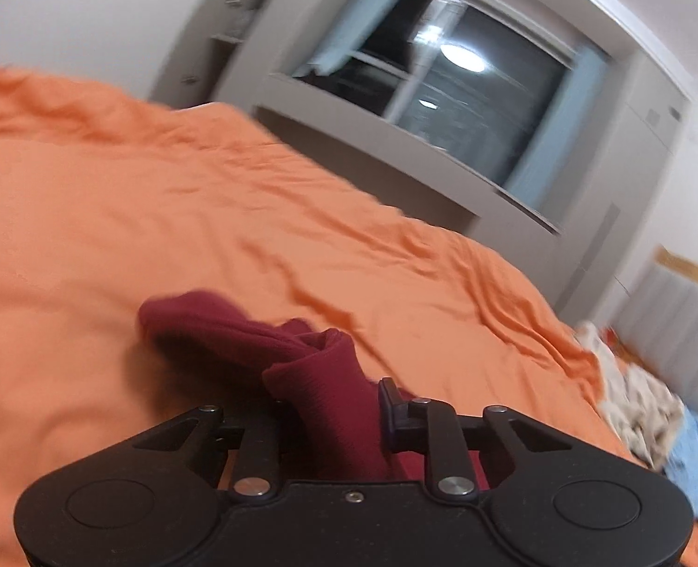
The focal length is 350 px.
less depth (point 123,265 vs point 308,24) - Point 123,265
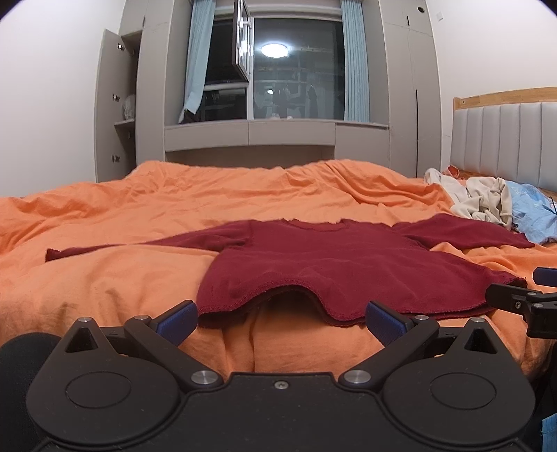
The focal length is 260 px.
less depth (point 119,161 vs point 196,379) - Point 196,379
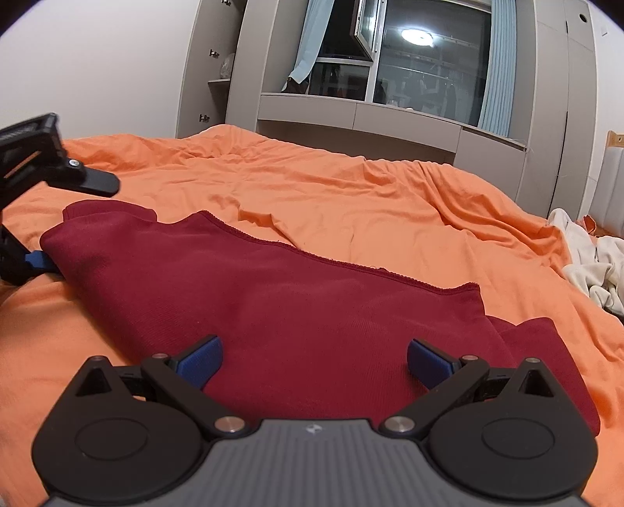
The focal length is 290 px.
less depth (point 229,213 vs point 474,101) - Point 229,213
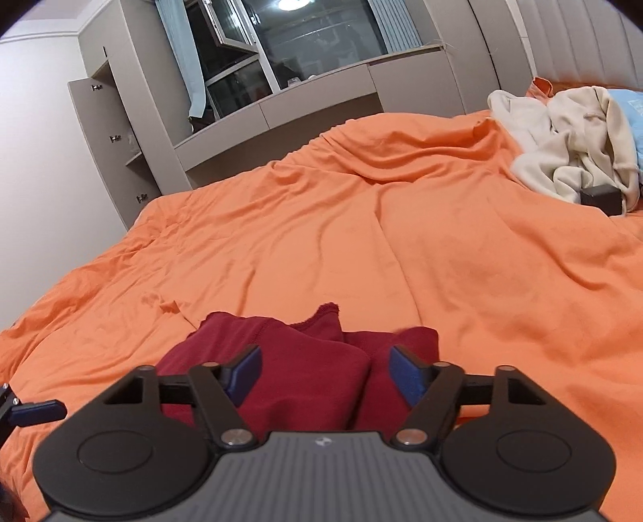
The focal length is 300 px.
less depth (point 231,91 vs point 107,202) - Point 107,202
